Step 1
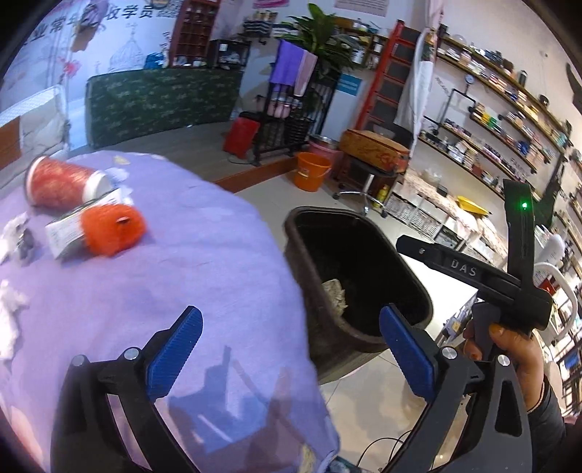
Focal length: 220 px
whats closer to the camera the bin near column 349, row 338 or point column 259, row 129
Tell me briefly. The bin near column 349, row 338.
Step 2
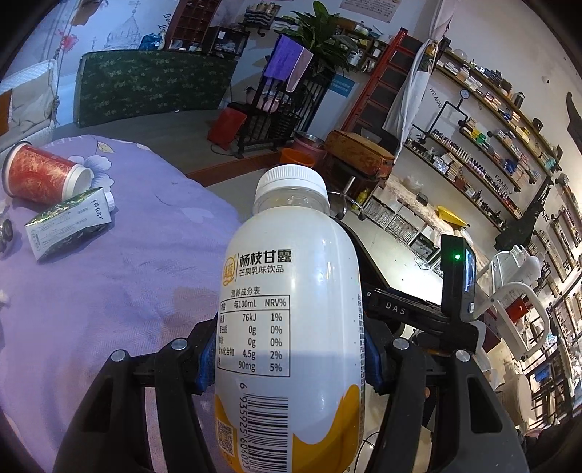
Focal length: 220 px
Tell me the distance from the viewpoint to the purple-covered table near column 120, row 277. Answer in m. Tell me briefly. Close to 0.166 m.
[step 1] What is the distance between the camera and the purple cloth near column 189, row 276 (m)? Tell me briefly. About 0.199 m.
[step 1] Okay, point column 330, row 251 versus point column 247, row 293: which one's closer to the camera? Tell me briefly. Going with point column 247, row 293.
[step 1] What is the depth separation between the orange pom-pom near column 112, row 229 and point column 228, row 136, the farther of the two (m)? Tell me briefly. Around 1.511 m, I think.
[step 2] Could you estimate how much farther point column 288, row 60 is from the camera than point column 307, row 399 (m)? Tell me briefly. Roughly 1.102 m.
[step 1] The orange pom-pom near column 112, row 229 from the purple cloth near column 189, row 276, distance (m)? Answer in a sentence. I get 0.097 m.
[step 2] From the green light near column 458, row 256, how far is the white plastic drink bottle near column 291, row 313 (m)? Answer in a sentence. I'd say 0.185 m.
